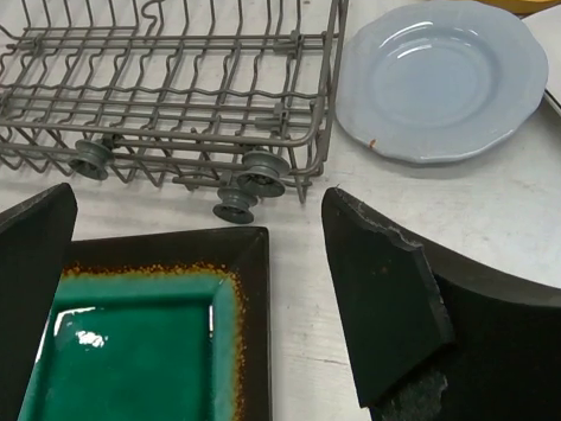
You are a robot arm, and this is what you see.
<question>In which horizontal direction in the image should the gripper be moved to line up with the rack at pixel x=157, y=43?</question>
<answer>left</answer>
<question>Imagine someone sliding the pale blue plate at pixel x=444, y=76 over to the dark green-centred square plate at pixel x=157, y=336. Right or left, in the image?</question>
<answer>left</answer>
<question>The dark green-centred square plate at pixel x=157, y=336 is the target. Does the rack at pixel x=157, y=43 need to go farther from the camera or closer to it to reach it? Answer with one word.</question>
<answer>closer</answer>
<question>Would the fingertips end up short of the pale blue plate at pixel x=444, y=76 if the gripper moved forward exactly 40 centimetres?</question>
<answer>no</answer>
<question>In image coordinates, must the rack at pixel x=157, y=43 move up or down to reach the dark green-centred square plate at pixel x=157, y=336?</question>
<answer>down</answer>
